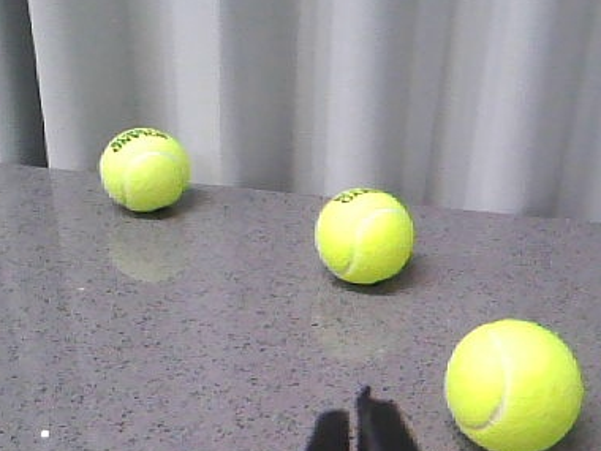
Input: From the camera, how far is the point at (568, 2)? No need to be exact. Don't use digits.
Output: sixty-one centimetres
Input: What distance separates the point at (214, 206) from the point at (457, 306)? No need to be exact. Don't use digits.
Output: twenty-four centimetres
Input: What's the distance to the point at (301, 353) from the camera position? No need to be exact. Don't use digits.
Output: forty-six centimetres
